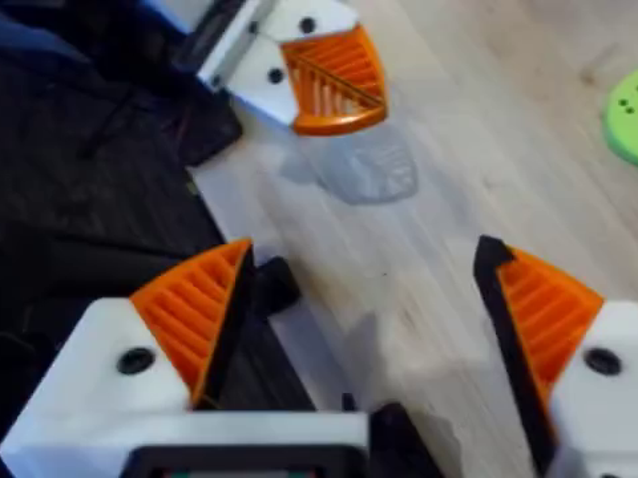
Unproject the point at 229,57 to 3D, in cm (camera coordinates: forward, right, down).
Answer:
(29.8, -5.4, -11.0)

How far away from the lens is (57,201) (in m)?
1.561

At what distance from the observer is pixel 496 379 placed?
0.406 meters

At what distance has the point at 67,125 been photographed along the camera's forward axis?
1596mm

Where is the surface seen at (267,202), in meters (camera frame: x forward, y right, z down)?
(0.483, -0.050, -0.036)

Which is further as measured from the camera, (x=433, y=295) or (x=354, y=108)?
(x=433, y=295)

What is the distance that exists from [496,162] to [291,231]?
0.202 metres

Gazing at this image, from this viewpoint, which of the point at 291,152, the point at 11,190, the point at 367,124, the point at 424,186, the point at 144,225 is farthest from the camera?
the point at 11,190

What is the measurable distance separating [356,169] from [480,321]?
0.593 ft

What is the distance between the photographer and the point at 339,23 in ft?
0.963

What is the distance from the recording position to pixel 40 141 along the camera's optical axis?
161.5 centimetres

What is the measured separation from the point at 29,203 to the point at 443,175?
1.527 meters

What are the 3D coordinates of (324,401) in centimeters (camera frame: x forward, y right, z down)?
(44.2, 0.6, 14.7)

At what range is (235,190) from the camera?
493mm

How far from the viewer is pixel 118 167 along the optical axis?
151.9 cm

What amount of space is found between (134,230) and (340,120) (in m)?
1.305

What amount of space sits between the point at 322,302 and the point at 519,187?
0.207 m

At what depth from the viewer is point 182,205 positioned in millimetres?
1445

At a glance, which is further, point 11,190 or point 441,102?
point 11,190

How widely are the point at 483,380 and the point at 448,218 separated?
0.474 ft

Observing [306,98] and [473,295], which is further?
[473,295]

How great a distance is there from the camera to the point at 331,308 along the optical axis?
17.77 inches

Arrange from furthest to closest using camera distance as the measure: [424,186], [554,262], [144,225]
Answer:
1. [144,225]
2. [424,186]
3. [554,262]
